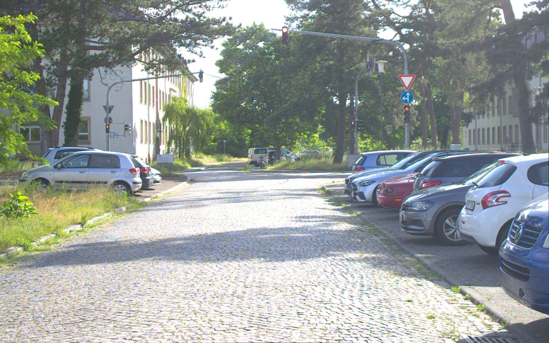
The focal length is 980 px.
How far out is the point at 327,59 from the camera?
75132 millimetres

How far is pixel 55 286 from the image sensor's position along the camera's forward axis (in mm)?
11160

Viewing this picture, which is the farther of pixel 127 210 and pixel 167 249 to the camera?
pixel 127 210

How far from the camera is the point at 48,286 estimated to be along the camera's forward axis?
11.2 metres

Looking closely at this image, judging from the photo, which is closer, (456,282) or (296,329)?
(296,329)

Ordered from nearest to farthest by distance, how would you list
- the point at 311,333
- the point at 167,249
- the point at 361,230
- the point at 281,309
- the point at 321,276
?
the point at 311,333 < the point at 281,309 < the point at 321,276 < the point at 167,249 < the point at 361,230

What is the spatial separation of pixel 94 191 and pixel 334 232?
10.7m

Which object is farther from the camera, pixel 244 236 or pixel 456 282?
pixel 244 236

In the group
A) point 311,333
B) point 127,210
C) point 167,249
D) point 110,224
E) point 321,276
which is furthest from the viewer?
point 127,210

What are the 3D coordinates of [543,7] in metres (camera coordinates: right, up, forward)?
(9.66, 5.68, 34.96)

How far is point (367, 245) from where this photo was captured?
15914mm

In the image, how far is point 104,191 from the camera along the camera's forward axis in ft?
90.9

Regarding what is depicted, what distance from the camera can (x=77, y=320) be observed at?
8.94 meters

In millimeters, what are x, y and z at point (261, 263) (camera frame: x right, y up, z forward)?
(-154, -1276, 13119)

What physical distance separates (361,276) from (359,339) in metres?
3.86

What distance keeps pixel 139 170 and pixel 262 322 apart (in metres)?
22.3

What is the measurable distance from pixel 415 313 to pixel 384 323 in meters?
0.72

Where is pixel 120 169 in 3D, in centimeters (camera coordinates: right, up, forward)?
(-475, -6, 3053)

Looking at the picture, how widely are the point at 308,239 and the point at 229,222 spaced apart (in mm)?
3814

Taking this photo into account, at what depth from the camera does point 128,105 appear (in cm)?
7944

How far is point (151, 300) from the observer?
9.89 metres

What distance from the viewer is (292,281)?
445 inches

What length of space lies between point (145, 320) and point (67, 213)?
1284 centimetres
